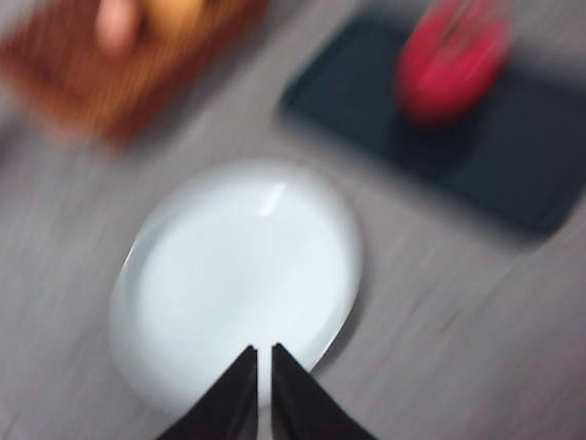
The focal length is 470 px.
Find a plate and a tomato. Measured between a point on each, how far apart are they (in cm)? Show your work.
Plate: pixel (233, 281), depth ≈ 37.3 cm
Tomato: pixel (451, 65), depth ≈ 36.0 cm
Offset across the image ≈ 23.7 cm
Depth offset = 37.3 - 36.0 = 1.3 cm
Total distance = √(offset across the image² + depth offset²) = √(23.7² + 1.3²) = 23.7 cm
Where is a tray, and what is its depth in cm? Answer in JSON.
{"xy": [503, 145], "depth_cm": 38.9}
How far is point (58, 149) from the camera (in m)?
0.488
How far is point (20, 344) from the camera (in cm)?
38.3
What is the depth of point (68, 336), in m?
0.378
